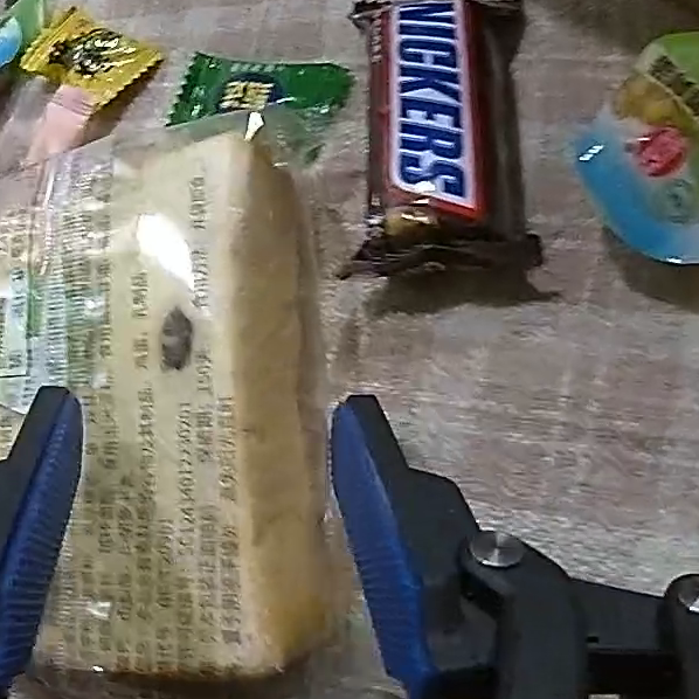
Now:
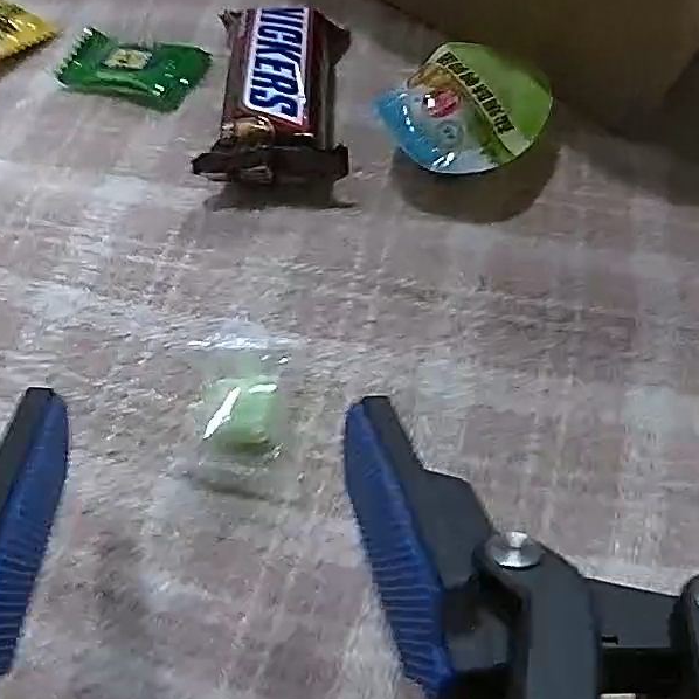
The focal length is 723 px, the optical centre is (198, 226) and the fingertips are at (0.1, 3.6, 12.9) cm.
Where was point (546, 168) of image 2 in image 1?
out of view
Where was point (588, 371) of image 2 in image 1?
out of view
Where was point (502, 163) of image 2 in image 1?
out of view
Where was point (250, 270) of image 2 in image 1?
[425, 413]
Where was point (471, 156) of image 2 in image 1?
out of view
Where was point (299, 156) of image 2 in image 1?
[475, 250]
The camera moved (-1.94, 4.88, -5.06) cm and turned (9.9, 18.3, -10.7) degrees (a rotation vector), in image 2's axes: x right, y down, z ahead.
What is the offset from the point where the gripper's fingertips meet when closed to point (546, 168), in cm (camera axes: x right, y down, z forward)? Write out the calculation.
Same point in image 1: out of view, so can't triangulate
Estimated depth ~ 17.5 cm
Right of the camera ~ 9.2 cm
Down from the camera ~ -1.5 cm
From the fingertips = (right, down, depth) - fingertips = (9.2, -1.5, 17.5) - (0.1, 3.6, 12.9) = (9.1, -5.1, 4.6) cm
Is that point where the fingertips would close? no
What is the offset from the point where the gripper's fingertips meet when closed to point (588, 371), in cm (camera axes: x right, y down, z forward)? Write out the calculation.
Same point in image 1: out of view, so can't triangulate
Estimated depth ~ 13.9 cm
Right of the camera ~ 8.5 cm
Down from the camera ~ 3.2 cm
From the fingertips = (right, down, depth) - fingertips = (8.5, 3.2, 13.9) - (0.1, 3.6, 12.9) = (8.4, -0.4, 1.0) cm
Is that point where the fingertips would close? no
